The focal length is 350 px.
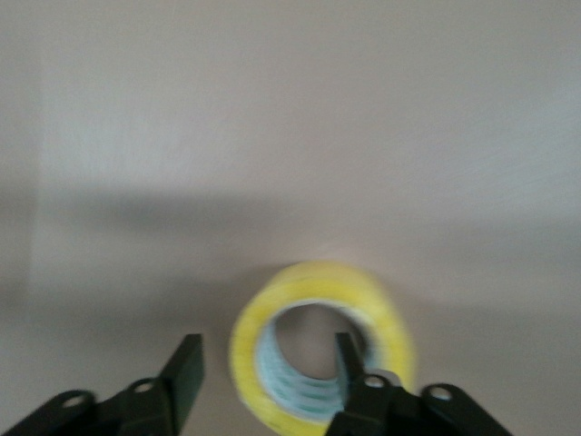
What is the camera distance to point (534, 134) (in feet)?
0.780

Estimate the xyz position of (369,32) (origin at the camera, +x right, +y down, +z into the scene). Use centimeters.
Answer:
(5.4, -13.3, 24.7)

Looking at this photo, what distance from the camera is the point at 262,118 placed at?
0.263 metres

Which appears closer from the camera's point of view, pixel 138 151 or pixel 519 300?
pixel 519 300

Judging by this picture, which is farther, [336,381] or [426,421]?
[336,381]

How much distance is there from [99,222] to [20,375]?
0.161 meters

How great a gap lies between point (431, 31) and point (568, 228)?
165 mm

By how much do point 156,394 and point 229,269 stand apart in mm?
167

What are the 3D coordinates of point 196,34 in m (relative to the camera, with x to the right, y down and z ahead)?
(-0.073, -0.140, 0.265)

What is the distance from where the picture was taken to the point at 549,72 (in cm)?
23.4

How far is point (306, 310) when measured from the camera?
0.855 ft

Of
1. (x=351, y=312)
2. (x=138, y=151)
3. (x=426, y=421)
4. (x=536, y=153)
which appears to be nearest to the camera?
(x=426, y=421)

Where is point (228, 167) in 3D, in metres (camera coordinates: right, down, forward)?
(-0.049, -0.040, 0.269)

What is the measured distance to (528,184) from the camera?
0.240m

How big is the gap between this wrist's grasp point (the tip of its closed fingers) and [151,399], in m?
0.066

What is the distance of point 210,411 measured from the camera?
28.5 centimetres

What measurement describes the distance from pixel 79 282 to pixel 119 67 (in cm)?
18.1

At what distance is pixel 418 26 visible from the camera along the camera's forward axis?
24.2 centimetres

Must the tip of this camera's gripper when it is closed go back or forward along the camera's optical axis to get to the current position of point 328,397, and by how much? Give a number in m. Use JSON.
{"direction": "forward", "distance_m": 0.076}

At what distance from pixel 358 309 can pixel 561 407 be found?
17.4cm

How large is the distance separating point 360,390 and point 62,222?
11.34 inches

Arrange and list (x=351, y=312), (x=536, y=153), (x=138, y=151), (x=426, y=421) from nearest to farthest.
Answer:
(x=426, y=421)
(x=351, y=312)
(x=536, y=153)
(x=138, y=151)

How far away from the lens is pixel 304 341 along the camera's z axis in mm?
263

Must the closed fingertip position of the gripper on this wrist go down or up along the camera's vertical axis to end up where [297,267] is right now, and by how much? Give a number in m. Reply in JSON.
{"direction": "up", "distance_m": 0.025}

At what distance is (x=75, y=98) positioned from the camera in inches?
11.18

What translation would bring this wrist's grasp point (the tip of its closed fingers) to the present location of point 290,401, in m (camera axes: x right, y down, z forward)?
(0.010, 0.062, 0.069)

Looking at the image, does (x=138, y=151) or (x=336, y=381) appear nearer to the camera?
(x=336, y=381)
